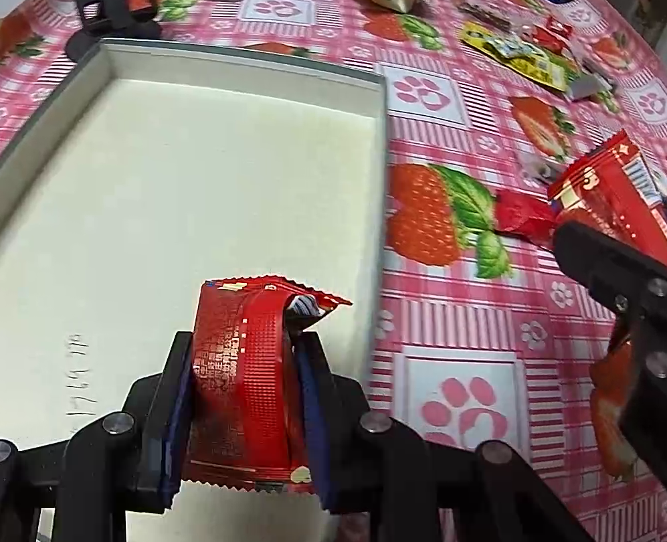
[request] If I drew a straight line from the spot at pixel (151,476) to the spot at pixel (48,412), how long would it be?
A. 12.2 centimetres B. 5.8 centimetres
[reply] A
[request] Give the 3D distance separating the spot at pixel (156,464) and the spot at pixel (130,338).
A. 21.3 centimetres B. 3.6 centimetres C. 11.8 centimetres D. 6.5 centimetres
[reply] C
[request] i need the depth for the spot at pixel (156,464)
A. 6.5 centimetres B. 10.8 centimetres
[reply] A
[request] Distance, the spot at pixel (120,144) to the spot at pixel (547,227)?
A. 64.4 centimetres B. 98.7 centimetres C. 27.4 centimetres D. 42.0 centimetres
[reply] C
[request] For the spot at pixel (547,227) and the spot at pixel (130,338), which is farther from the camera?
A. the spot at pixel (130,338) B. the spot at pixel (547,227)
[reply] B
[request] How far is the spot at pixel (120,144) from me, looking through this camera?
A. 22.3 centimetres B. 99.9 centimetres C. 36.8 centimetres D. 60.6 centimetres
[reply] A
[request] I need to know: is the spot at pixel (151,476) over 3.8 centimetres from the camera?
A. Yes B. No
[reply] A
